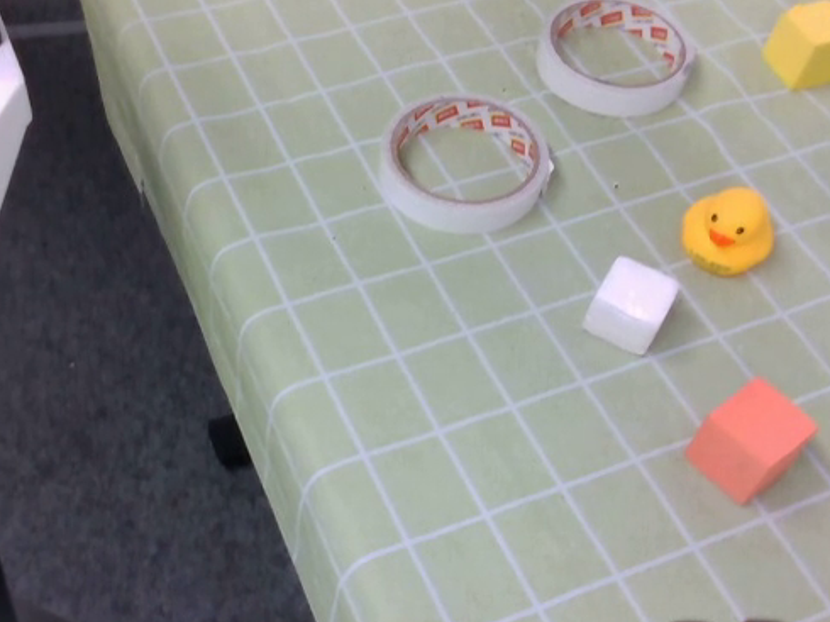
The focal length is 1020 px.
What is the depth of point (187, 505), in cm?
122.2
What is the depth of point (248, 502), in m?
1.226
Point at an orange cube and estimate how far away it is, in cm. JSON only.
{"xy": [751, 436], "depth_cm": 45.8}
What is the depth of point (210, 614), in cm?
115.0
